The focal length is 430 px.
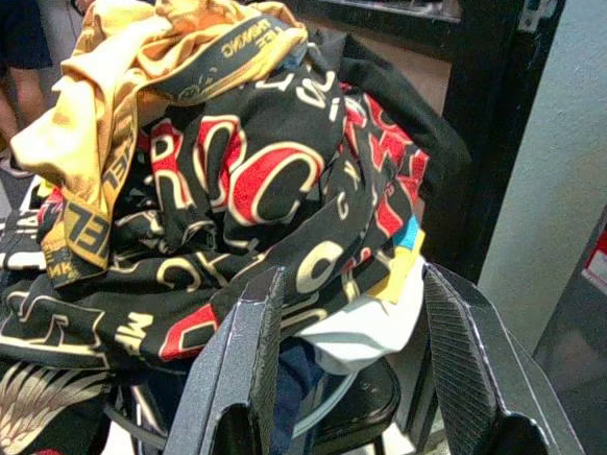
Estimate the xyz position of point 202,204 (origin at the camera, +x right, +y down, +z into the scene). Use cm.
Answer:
(-6.3, -1.5, 26.8)

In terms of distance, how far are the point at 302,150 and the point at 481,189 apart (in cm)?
40.6

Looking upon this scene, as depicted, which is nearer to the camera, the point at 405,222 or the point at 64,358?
the point at 64,358

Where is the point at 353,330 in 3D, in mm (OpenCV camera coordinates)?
(35, 72, 301)

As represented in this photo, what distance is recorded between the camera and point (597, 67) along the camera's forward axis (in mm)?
530

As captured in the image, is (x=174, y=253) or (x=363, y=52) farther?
(x=363, y=52)

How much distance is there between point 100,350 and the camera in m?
0.264

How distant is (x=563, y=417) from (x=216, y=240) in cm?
23.3

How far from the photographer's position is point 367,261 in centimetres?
31.6

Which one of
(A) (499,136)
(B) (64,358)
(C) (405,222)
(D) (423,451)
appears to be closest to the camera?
(B) (64,358)

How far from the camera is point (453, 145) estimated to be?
0.434 meters

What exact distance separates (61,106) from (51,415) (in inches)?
8.12

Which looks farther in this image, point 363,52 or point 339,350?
point 363,52

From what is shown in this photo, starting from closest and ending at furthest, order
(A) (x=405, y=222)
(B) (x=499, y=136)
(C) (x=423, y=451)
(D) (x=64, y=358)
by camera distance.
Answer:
(D) (x=64, y=358)
(A) (x=405, y=222)
(B) (x=499, y=136)
(C) (x=423, y=451)

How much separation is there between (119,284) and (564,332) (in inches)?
21.06

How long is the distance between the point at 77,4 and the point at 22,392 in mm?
1233

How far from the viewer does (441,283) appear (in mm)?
100

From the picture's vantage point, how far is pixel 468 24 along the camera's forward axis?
0.545m

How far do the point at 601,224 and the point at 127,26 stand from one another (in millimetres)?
524

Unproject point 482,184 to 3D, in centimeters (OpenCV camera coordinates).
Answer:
(24.7, -6.0, 58.9)

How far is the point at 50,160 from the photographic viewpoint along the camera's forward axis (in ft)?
0.827

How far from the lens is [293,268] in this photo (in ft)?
0.829

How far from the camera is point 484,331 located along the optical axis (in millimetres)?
79
